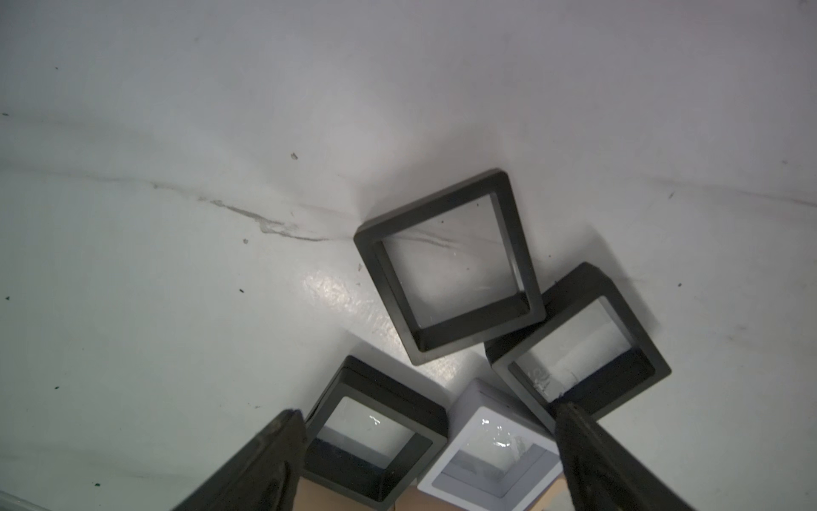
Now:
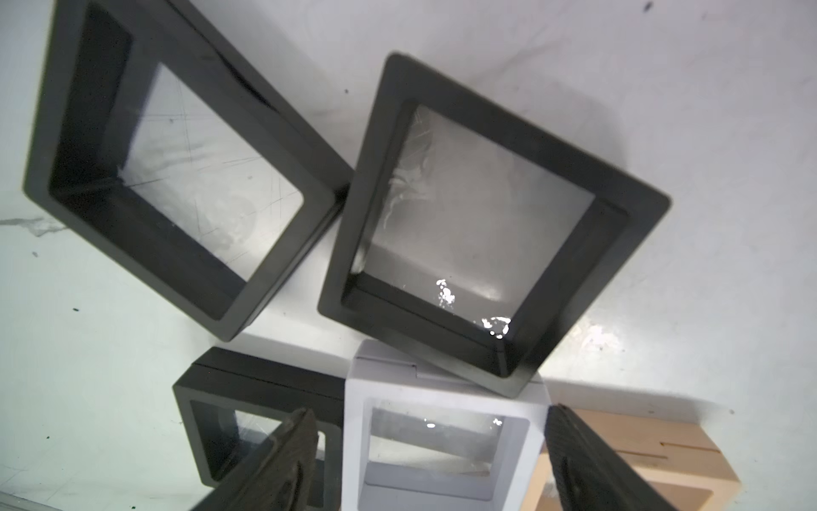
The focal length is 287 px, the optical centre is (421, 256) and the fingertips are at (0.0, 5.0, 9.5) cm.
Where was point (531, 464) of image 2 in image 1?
[550, 480]
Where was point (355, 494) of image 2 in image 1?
[435, 476]
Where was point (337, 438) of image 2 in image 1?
[441, 444]
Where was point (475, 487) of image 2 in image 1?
[495, 487]
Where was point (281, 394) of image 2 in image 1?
[409, 409]
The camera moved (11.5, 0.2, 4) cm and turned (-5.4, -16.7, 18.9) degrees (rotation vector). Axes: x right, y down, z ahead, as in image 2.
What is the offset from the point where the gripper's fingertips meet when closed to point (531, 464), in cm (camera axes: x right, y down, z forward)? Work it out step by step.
In image 1: (550, 480)
Lens distortion: small
Without the rotation = (550, 480) rotated by (5.4, 16.7, -18.9) degrees = (734, 410)
Disparity in x = 734 - 531 = 203 px
Pixels from centre = 734 - 421 = 313 px
Depth = (focal length × move right - pixels from centre × move ahead) / disparity = (287 × 11.5 - 313 × 4) / 203 = (3300.5 - 1252) / 203 = 2048.5 / 203 = 10.1 cm
Right of the camera ≈ 3.9 cm
Down from the camera ≈ 6.9 cm
Offset = (right, down, depth) - fingertips = (3.9, 6.9, 10.1) - (0.0, 5.0, 9.5) = (3.9, 1.9, 0.6) cm
Between the fingers? no
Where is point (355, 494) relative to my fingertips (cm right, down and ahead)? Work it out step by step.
In image 1: (435, 476)
Lens distortion: small
Without the rotation = (435, 476) rotated by (5.4, 16.7, -18.9) degrees = (588, 424)
Disparity in x = 588 - 355 = 233 px
Pixels from centre = 588 - 421 = 167 px
Depth = (focal length × move right - pixels from centre × move ahead) / disparity = (287 × 11.5 - 167 × 4) / 233 = (3300.5 - 668) / 233 = 2632.5 / 233 = 11.3 cm
Right of the camera ≈ -2.6 cm
Down from the camera ≈ 8.8 cm
Offset = (right, down, depth) - fingertips = (-2.6, 8.8, 11.3) - (0.0, 5.0, 9.5) = (-2.6, 3.8, 1.8) cm
Between the fingers? no
